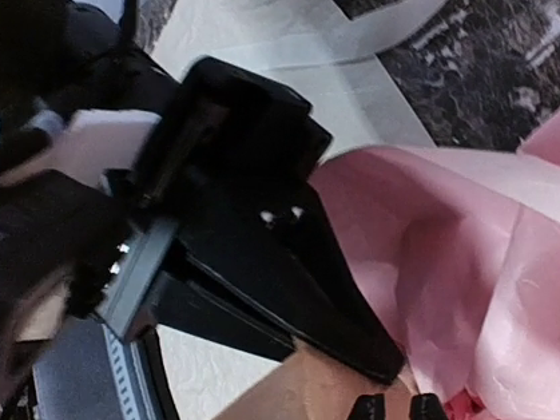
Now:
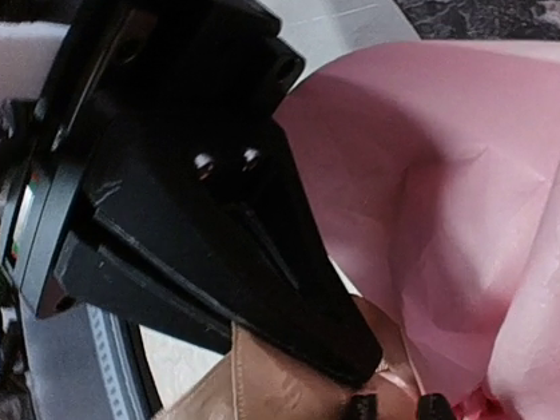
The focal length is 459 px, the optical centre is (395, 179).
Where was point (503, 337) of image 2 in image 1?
[479, 346]
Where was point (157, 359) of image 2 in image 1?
[180, 391]
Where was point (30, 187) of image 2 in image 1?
[126, 241]
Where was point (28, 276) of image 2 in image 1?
[118, 309]
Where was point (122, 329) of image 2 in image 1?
[143, 365]
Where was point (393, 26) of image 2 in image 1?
[396, 106]
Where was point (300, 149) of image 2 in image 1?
[327, 213]
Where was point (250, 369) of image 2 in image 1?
[304, 371]
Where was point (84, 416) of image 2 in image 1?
out of view
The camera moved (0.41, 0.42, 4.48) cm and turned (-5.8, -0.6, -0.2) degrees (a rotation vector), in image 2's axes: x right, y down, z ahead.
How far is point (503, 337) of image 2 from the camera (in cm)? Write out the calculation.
Same point in image 1: (479, 346)
Lens distortion: too large to triangulate
Depth ~ 9.2 cm
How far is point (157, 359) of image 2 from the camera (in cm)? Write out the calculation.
Same point in image 1: (180, 391)
Lens distortion: too large to triangulate
Depth ~ 28.3 cm
